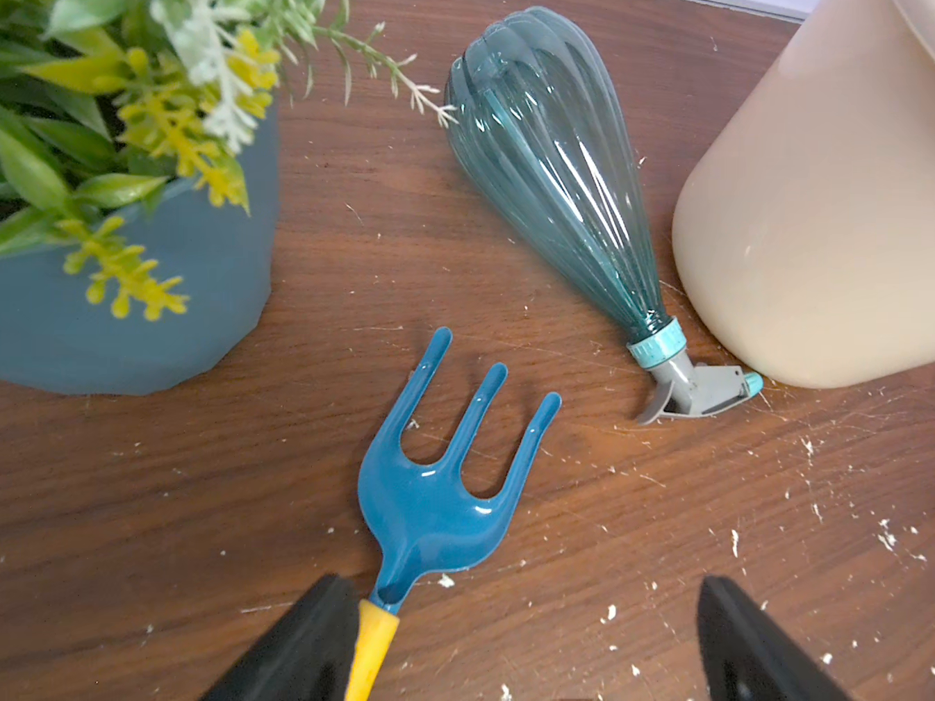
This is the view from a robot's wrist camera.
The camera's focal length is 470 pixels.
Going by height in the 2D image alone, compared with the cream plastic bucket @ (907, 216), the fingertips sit lower.
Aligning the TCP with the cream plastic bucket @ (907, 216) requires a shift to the right.
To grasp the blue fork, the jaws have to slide left.
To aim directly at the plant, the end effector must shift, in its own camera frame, up.
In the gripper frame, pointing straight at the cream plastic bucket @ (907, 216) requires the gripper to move up.
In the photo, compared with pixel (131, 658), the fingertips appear higher.
